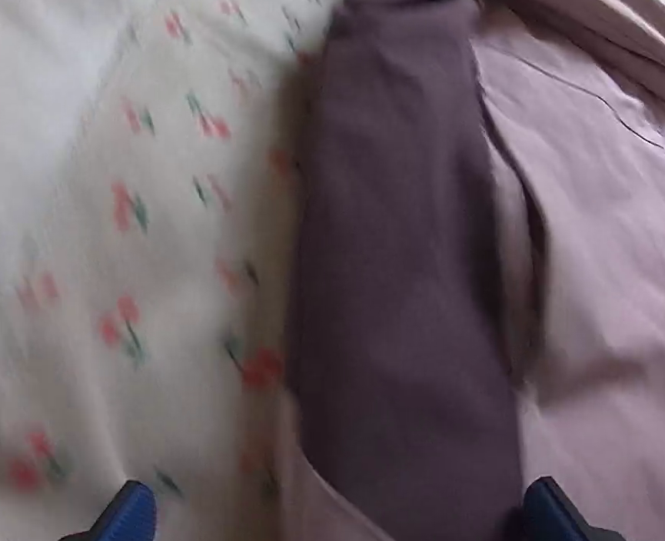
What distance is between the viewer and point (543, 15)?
25.4 cm

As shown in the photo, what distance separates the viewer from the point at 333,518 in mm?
94

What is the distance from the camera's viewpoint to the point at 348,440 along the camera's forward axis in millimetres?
101

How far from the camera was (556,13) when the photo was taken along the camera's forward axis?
0.251 metres

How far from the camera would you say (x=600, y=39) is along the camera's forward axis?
25.2 centimetres

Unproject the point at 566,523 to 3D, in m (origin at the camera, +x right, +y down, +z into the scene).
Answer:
(0.051, 0.052, 0.084)

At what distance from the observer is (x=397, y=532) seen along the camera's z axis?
0.304ft

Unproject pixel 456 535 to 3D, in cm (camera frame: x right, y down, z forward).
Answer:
(2.8, 5.9, 9.4)

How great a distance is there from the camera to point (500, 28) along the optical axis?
23.7 centimetres

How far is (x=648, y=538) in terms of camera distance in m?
0.114

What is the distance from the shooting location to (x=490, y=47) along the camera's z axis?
0.728 feet
